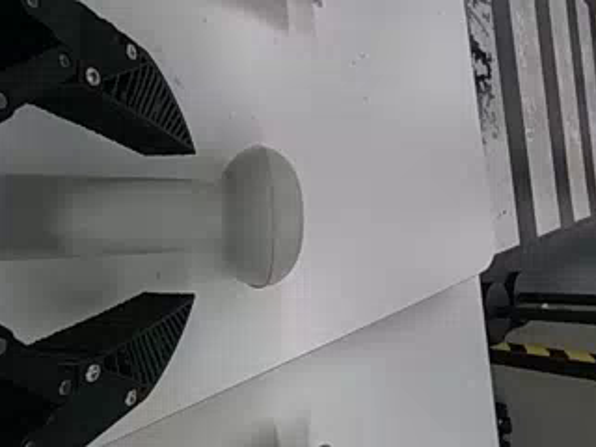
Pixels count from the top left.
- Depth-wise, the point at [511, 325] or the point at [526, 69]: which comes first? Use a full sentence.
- Between the point at [511, 325] and the point at [526, 69], the one more in the foreground is the point at [511, 325].
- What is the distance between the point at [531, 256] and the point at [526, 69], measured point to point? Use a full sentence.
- The direct distance between the point at [531, 256] and the point at [526, 69] works out to 1.32 metres.
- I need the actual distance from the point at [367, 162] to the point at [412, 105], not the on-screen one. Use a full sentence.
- Measured point to point, the point at [367, 162] and the point at [412, 105] are 0.10 metres apart.
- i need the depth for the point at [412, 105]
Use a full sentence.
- From where the picture was taken, the point at [412, 105] is about 0.38 metres away.
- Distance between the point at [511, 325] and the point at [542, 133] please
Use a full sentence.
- The estimated distance from the point at [542, 133] to the point at [511, 325] is 1.56 metres.
